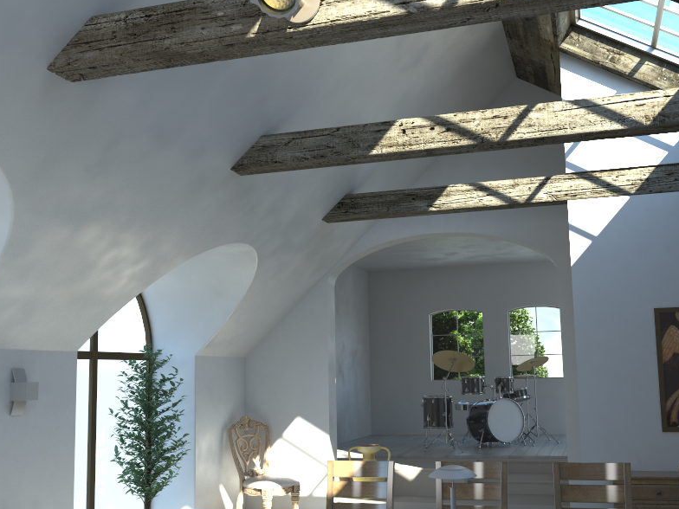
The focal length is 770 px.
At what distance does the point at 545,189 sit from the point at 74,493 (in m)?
4.98

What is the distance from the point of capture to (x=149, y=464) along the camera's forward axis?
23.5 ft

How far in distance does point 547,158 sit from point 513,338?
5620 millimetres

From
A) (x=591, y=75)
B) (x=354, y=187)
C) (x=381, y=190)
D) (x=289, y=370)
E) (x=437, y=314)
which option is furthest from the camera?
(x=437, y=314)

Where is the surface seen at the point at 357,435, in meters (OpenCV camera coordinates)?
(0.30, 3.05, 12.83)

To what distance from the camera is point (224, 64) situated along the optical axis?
189 inches

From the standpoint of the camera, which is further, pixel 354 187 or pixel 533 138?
pixel 354 187

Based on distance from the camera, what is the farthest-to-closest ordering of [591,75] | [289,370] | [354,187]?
[289,370] → [354,187] → [591,75]

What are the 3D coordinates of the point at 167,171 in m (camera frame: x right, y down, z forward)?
(-1.14, -0.55, 5.20)

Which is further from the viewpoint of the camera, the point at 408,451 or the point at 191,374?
the point at 408,451

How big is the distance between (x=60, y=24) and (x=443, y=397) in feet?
27.7

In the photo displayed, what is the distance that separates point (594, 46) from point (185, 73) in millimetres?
3979

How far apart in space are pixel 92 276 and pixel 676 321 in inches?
185

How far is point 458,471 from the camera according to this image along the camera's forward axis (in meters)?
3.79

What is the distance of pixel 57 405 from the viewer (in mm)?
5869

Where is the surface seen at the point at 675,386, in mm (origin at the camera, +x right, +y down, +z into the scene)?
(2830, 1113, 6314)

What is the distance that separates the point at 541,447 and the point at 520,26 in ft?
19.7

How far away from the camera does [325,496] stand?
845 cm

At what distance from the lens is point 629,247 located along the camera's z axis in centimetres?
660

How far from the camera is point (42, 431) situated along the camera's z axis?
5.70 m

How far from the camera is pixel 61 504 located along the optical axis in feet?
19.1

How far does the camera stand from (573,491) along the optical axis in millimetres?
4630

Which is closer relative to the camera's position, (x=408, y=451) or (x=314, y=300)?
(x=314, y=300)
